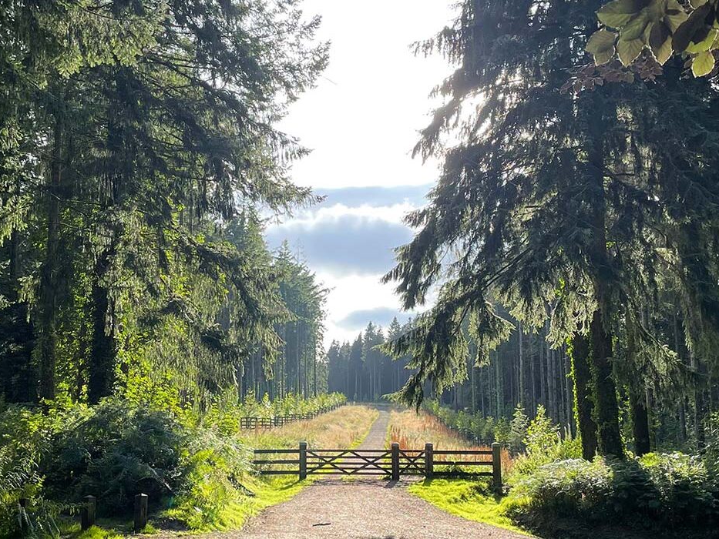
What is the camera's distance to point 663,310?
52.3 feet

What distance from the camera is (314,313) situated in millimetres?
75849

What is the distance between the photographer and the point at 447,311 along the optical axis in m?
13.6

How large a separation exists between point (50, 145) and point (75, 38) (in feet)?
28.7

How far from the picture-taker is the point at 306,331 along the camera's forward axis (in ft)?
260

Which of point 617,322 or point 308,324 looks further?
point 308,324

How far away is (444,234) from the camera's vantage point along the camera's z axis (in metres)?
14.5

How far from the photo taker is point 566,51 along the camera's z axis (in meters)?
13.7

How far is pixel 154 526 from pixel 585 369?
12.2 meters

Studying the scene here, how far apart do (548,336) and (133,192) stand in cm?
1138

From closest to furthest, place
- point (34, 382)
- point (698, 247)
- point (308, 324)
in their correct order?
1. point (698, 247)
2. point (34, 382)
3. point (308, 324)

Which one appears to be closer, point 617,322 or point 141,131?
point 617,322

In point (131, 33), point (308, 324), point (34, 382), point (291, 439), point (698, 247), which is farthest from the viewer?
point (308, 324)

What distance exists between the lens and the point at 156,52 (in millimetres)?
16332

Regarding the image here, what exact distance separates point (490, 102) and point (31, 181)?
37.9ft

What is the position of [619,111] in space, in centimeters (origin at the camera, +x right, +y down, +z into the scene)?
(594, -362, 1327)

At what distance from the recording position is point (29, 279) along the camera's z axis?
14.9 metres

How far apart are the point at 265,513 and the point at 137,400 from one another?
5.98 meters

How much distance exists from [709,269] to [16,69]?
522 inches

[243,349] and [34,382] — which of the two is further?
[34,382]

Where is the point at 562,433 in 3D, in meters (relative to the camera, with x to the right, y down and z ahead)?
(13.97, 11.29, 40.04)

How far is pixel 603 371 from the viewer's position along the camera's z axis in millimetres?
14292

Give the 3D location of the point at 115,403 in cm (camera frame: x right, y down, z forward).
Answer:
(-559, 308, 1335)
